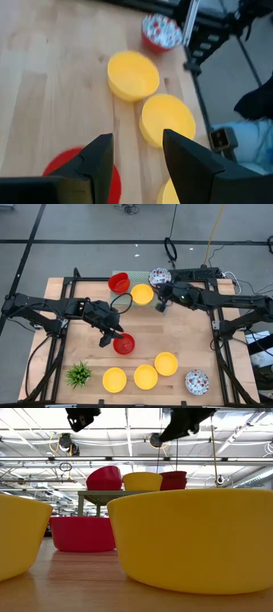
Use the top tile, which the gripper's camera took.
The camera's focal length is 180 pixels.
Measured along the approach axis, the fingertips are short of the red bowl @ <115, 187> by 130 millimetres.
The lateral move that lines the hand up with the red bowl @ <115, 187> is 17 millimetres to the left.
